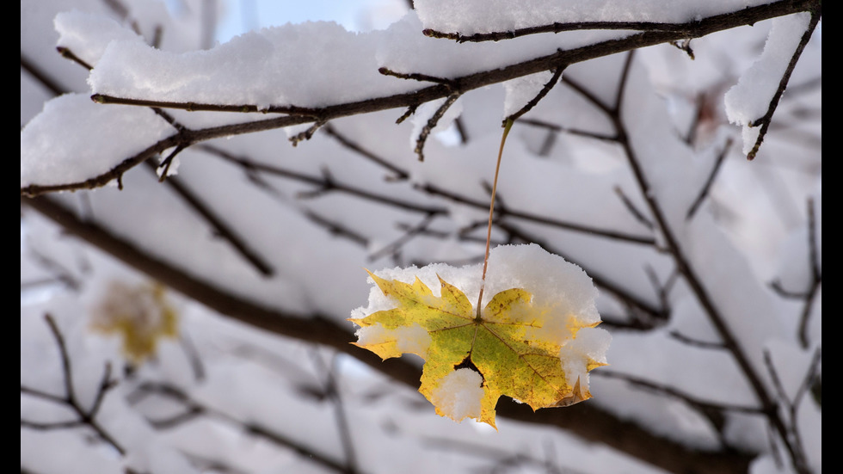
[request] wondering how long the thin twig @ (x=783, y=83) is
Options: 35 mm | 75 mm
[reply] 75 mm
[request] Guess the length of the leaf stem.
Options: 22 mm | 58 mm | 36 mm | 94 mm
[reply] 94 mm
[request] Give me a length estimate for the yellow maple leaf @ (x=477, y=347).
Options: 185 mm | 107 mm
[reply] 107 mm
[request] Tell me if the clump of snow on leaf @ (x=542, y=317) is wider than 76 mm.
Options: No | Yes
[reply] Yes
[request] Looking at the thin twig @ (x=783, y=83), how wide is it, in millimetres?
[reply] 3 mm
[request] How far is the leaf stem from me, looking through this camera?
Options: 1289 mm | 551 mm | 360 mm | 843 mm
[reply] 360 mm
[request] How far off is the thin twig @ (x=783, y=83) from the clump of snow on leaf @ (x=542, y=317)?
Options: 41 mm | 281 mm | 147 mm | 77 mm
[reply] 147 mm
